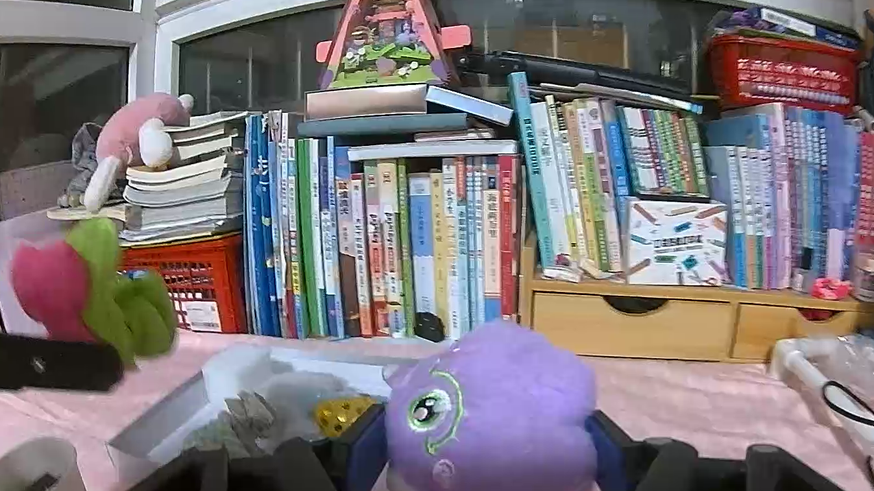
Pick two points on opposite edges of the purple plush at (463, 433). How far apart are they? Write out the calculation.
Physical size ≈ 5.3 cm
Opposite edges: (387, 435), (585, 430)
Size in pixels = √((585 - 387)² + (435 - 430)²) = 198 px
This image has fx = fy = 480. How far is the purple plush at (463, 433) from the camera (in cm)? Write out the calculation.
Depth = focal length · physical size / size in pixels = 480 · 5.3 / 198 = 12.8 cm
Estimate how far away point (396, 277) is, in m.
0.597
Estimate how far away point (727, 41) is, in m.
0.482
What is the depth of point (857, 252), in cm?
48.9
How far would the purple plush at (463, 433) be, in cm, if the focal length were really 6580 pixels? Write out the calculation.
Depth = focal length · physical size / size in pixels = 6580 · 5.3 / 198 = 176.1 cm
